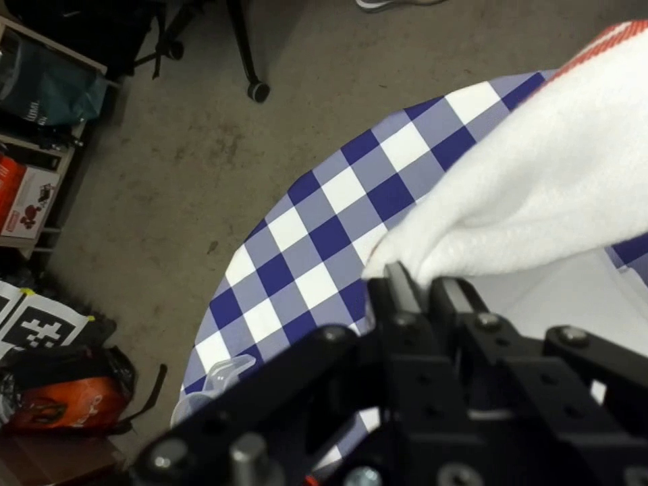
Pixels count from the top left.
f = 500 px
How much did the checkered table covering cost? Can't tell from the photo.
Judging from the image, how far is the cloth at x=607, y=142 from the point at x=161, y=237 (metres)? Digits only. 1.72
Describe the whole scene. A black gripper is pinching a white cloth above a round table covered in a blue-and-white checkered pattern, with a clear plastic item near the table's edge. Beyond the table is a bare grey-brown floor with the wheeled base of a chair. Shelves and assorted items, including an orange-and-black bag-like object and a black-and-white printed marker, are along the left side.
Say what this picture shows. A black gripper holds a white cloth with a reddish stripe over a round table with a blue-and-white checkered covering.
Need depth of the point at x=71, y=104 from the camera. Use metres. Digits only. 1.73
